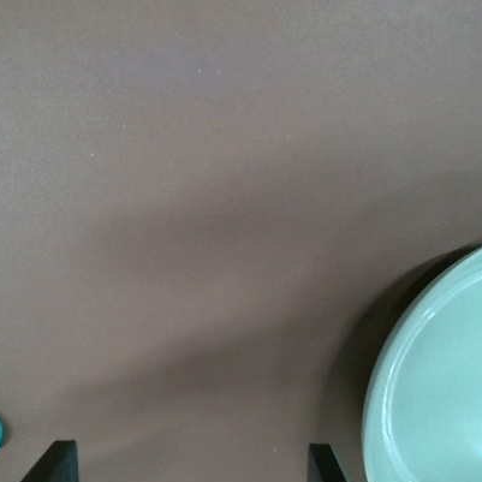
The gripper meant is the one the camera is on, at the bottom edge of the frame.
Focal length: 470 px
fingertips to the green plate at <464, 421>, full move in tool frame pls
14.6cm to the right; 2.5cm down; 9.4cm forward
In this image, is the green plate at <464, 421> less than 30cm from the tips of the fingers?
yes
